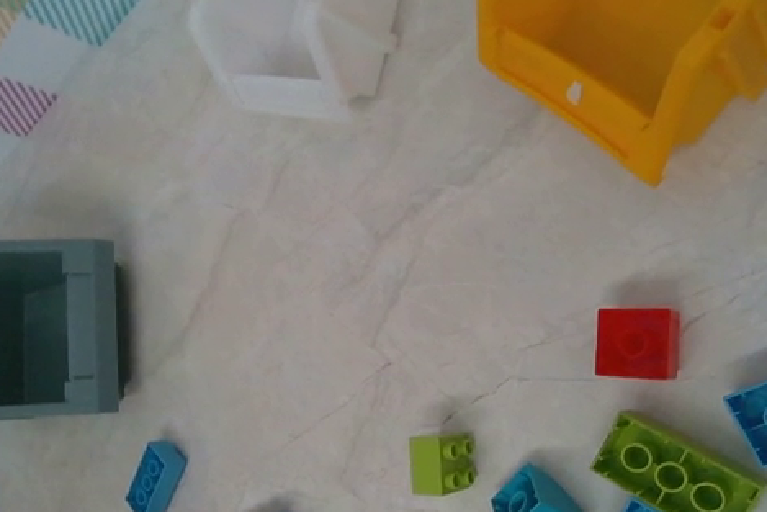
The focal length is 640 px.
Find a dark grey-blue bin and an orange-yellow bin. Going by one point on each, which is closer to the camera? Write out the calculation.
Dark grey-blue bin: at (15, 319), depth ≈ 73.1 cm
Orange-yellow bin: at (633, 38), depth ≈ 31.5 cm
Depths: 31.5 < 73.1
Closer to the camera: orange-yellow bin
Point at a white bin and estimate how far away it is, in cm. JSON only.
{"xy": [324, 33], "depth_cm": 35.9}
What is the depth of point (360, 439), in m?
0.420
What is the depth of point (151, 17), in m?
0.594
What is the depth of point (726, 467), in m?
0.263
